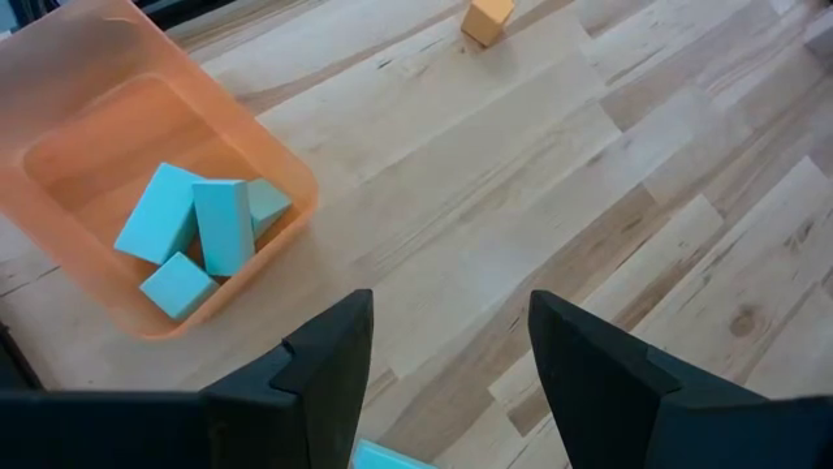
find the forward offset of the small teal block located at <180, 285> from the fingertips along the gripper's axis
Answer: The small teal block located at <180, 285> is 132 mm ahead.
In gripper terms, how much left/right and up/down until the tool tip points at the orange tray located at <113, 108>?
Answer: 230 mm to the left and 41 mm up.
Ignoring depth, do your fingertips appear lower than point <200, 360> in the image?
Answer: No.
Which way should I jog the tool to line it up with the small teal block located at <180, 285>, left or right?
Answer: Hmm, left.
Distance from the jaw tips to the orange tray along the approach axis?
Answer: 215 mm.
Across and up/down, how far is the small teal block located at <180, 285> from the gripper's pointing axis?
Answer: To line the gripper up with the small teal block located at <180, 285> in its own frame, it should move 156 mm to the left and 59 mm down.
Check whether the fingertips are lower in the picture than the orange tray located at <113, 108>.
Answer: Yes.
